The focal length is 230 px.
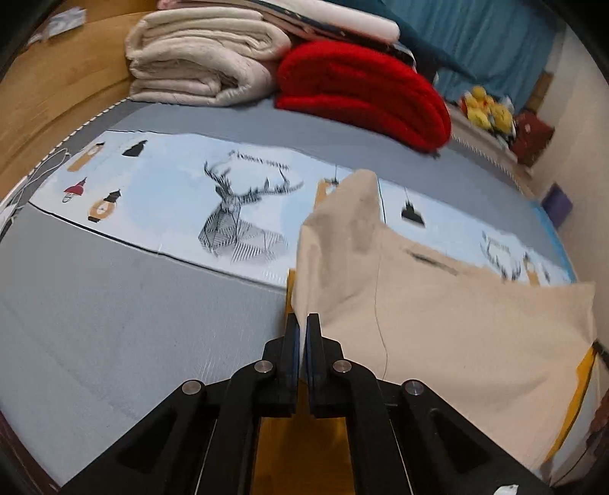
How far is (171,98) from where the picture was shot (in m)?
0.496

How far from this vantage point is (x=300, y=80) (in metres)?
0.473

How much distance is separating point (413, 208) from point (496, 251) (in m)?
0.236

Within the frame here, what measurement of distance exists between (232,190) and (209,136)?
0.198 m

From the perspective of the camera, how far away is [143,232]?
0.250 metres

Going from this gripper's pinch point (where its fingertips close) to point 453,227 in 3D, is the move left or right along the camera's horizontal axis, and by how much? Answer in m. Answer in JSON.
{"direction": "right", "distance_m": 0.300}

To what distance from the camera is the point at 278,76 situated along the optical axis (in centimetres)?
47.3

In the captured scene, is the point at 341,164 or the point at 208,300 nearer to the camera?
the point at 208,300

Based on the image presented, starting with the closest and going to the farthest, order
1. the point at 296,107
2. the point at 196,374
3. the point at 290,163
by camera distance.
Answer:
the point at 196,374
the point at 290,163
the point at 296,107

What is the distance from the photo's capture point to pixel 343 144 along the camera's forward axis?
486 mm

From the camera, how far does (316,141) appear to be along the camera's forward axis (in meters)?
0.467

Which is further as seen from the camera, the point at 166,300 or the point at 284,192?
the point at 284,192

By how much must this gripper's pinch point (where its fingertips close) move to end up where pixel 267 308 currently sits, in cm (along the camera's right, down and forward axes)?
(-3.7, 1.7, 10.2)

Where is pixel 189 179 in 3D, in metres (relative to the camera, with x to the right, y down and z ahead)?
(-0.180, -0.123, 0.323)

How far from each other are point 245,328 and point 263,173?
0.254 m

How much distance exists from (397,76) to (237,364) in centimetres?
64.6

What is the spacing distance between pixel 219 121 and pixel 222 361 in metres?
0.508

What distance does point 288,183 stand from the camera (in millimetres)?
359

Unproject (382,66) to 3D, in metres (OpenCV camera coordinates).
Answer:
(0.187, -0.454, 0.397)

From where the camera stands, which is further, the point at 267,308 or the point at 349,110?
the point at 349,110

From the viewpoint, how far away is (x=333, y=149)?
461 millimetres

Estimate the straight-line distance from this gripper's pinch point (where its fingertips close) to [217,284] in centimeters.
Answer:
14.0

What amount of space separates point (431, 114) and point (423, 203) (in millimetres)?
292

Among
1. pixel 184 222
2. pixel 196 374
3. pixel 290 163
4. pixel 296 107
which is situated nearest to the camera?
pixel 196 374

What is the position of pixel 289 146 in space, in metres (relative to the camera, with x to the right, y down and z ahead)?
(-0.030, -0.223, 0.432)

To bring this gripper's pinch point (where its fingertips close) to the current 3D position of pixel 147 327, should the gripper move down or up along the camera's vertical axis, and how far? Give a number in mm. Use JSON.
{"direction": "down", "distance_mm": 36}

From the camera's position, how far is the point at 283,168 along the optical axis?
1.247 feet
